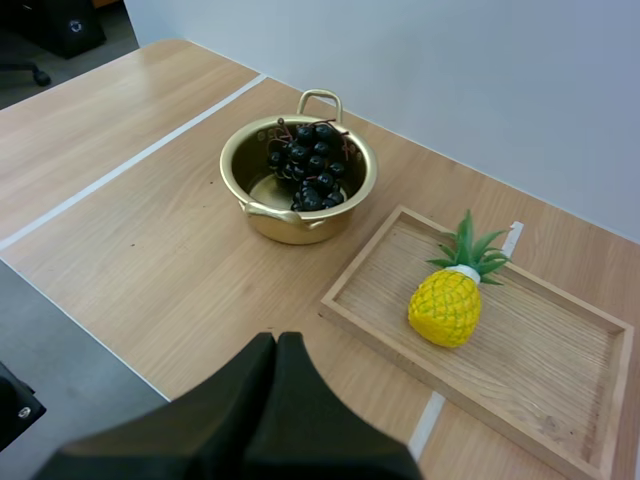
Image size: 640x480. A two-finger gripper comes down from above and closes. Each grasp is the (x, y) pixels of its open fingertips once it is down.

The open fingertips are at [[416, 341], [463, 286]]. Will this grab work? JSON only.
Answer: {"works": false, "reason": "finger_hits_object"}

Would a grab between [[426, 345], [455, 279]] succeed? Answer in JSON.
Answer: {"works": false, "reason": "finger_hits_object"}

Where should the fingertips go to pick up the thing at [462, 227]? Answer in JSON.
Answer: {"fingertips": [[424, 246], [490, 304]]}

